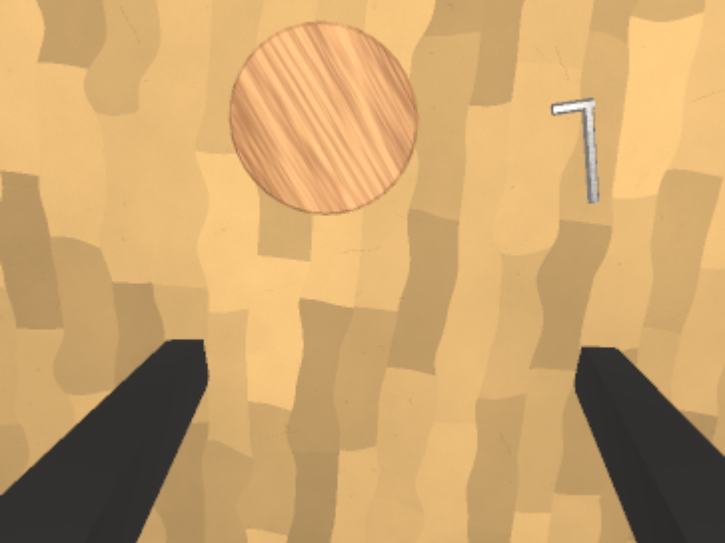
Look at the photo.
Q: Between the hex key at (588, 140) and the cylinder at (324, 118), which is at greater depth?
A: hex key
Q: In this picture, how far from the camera is point (338, 194)? [centimetres] Just the number.
A: 15.1
Q: Depth to point (418, 484), please. [centimetres] Just the number.
A: 26.6
Q: So how far away from us is point (332, 60) in this picture? [centimetres] Just the number.
A: 14.0
Q: Please estimate how far the hex key at (588, 140) lies from the cylinder at (324, 118). [centimetres] Just the number.
A: 12.0
Q: What's the camera depth reading for point (352, 520)? [centimetres] Just the number.
A: 27.5
Q: In this photo, does point (620, 528) lie less than 59 cm from the point the shot was taken from? True or false?
A: True.
Q: How far is point (218, 22) from me, looking through this camera? [centimetres] Just the number.
A: 21.2
